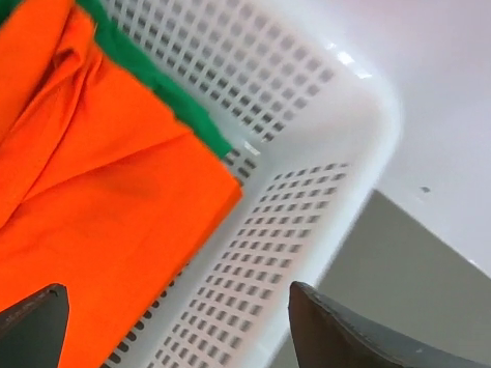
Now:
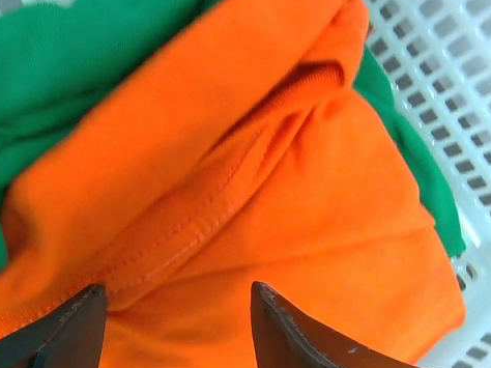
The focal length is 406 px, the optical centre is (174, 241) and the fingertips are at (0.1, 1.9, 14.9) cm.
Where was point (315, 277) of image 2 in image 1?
[120, 178]
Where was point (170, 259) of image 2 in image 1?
[19, 185]
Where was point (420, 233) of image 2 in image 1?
[183, 138]
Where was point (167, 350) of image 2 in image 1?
[34, 243]
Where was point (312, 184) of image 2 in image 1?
[98, 122]
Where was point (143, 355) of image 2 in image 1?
[18, 250]
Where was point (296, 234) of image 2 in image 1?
[97, 153]
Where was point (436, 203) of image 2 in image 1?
[195, 119]
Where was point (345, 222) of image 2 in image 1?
[127, 140]
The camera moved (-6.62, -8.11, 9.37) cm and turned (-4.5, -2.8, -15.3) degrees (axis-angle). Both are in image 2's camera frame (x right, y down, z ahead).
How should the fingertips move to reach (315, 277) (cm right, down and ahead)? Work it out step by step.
Match in image 1: (120, 178)
Lens distortion: small
With the camera's turn undone = (120, 178) rotated by (4.5, 2.8, 15.3) degrees = (162, 136)
Shift in x = 162 - 315 = -153 px
Pixels from centre = 162 - 174 = -12 px
Depth = (focal length × move right - pixels from centre × move ahead) / shift = (406 × (-6.62) - (-12) × 9.37) / (-153) = (-2687.72 - (-112.44)) / (-153) = -2575.28 / (-153) = 16.8 cm
Right of the camera = (x - centre x) × depth / focal length = (315 - 174) × 16.8 / 406 = 5.8 cm
Down from the camera = (y - centre y) × depth / focal length = (277 - 241) × 16.8 / 406 = 1.5 cm
From the fingertips = (right, down, depth) - fingertips = (5.8, 1.5, 16.8) - (0.1, 1.9, 14.9) = (5.7, -0.4, 1.9) cm
Is that point where the fingertips would close? no
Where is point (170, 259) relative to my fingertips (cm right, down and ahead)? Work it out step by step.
Match in image 1: (19, 185)
Lens distortion: small
With the camera's turn undone = (19, 185) rotated by (4.5, 2.8, 15.3) degrees = (63, 117)
Shift in y = 117 - 259 = -142 px
Pixels from centre = 117 - 241 = -124 px
Depth = (focal length × move down - pixels from centre × move ahead) / shift = (406 × (-8.11) - (-124) × 9.37) / (-142) = (-3292.66 - (-1161.88)) / (-142) = -2130.78 / (-142) = 15.0 cm
Right of the camera = (x - centre x) × depth / focal length = (170 - 174) × 15.0 / 406 = -0.1 cm
Down from the camera = (y - centre y) × depth / focal length = (259 - 241) × 15.0 / 406 = 0.7 cm
From the fingertips = (right, down, depth) - fingertips = (-0.1, 0.7, 15.0) - (0.1, 1.9, 14.9) = (-0.2, -1.2, 0.1) cm
Is that point where the fingertips would close? maybe
